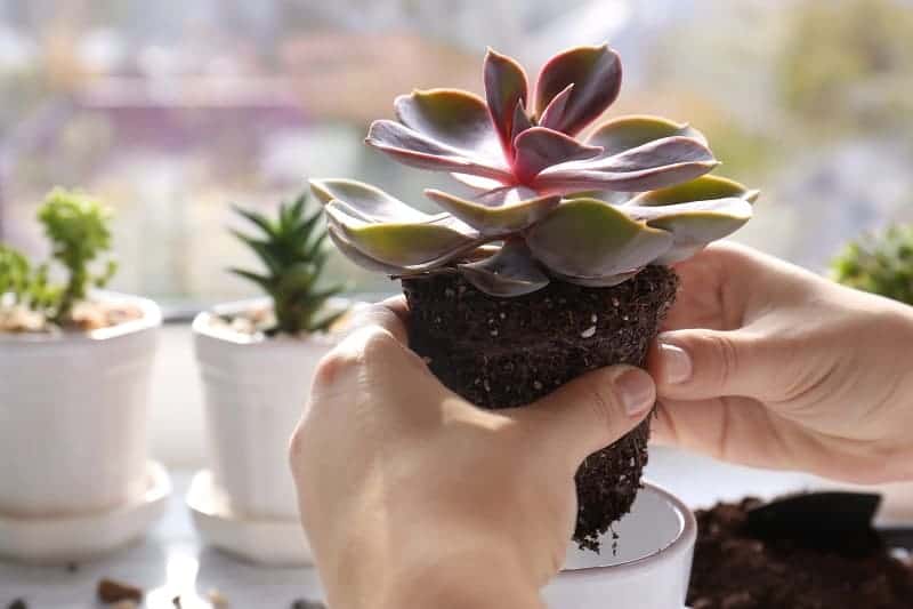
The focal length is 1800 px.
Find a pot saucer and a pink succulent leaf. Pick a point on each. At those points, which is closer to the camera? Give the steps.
Pot saucer: at (244, 529), depth ≈ 76.4 cm
Pink succulent leaf: at (631, 168), depth ≈ 48.5 cm
Depths: 48.5 < 76.4
Answer: pink succulent leaf
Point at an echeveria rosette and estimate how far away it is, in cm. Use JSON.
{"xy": [538, 182], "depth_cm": 49.5}
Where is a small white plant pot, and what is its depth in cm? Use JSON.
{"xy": [255, 410], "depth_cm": 76.3}
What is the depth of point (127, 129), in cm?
93.3
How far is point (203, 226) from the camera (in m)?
0.959
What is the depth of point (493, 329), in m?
0.492
